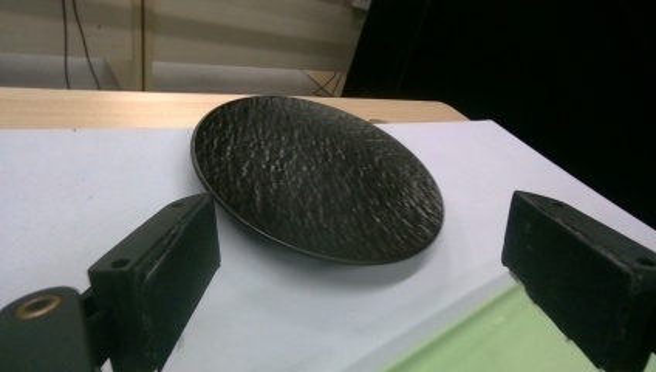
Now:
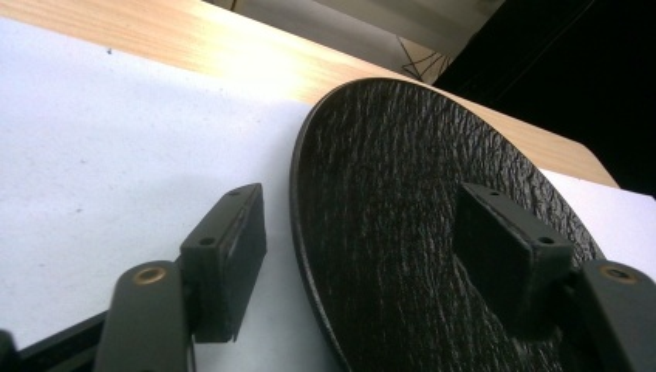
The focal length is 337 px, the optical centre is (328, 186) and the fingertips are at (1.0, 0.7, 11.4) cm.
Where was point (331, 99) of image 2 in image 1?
[208, 117]
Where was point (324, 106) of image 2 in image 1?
[204, 121]
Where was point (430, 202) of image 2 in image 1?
[290, 155]
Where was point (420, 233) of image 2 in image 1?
[284, 173]
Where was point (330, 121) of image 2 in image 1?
[210, 128]
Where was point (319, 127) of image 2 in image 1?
[203, 132]
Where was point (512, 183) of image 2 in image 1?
[350, 134]
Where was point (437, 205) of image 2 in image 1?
[295, 156]
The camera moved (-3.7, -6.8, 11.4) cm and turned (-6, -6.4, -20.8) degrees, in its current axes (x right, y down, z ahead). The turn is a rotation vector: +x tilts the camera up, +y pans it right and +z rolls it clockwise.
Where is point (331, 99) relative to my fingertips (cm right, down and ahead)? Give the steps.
In image 1: (208, 117)
Lens distortion: small
With the camera's turn undone = (208, 117) rotated by (6, 6.4, 20.8) degrees = (283, 50)
Disparity in y = 50 - 99 = -49 px
Pixels from centre = 50 - 186 = -136 px
Depth = (focal length * move down - pixels from centre * move ahead) / disparity = (337 * (-6.8) - (-136) * 11.4) / (-49) = (-2291.6 - (-1550.4)) / (-49) = -741.2 / (-49) = 15.1 cm
Right of the camera = (x - centre x) * depth / focal length = (331 - 328) * 15.1 / 337 = 0.1 cm
Down from the camera = (y - centre y) * depth / focal length = (99 - 186) * 15.1 / 337 = -3.9 cm
Offset = (right, down, depth) - fingertips = (0.1, -3.9, 15.1) - (1.0, 0.7, 11.4) = (-0.9, -4.6, 3.7) cm
Between the fingers? no
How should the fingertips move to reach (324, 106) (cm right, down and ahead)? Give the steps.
In image 1: (204, 121)
Lens distortion: small
With the camera's turn undone = (204, 121) rotated by (6, 6.4, 20.8) degrees = (278, 53)
Disparity in y = 53 - 106 = -53 px
Pixels from centre = 53 - 186 = -133 px
Depth = (focal length * move down - pixels from centre * move ahead) / disparity = (337 * (-6.8) - (-133) * 11.4) / (-53) = (-2291.6 - (-1516.2)) / (-53) = -775.4 / (-53) = 14.6 cm
Right of the camera = (x - centre x) * depth / focal length = (324 - 328) * 14.6 / 337 = -0.2 cm
Down from the camera = (y - centre y) * depth / focal length = (106 - 186) * 14.6 / 337 = -3.5 cm
Offset = (right, down, depth) - fingertips = (-0.2, -3.5, 14.6) - (1.0, 0.7, 11.4) = (-1.2, -4.2, 3.2) cm
Between the fingers? no
